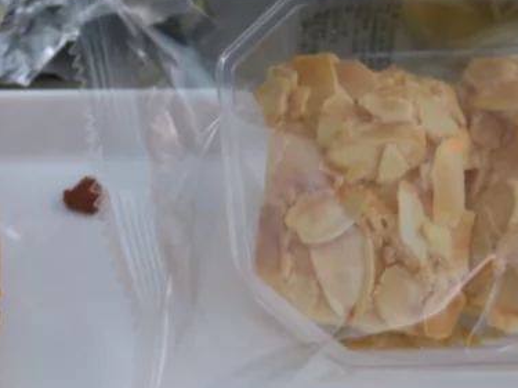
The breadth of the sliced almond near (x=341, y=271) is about one centimetre.
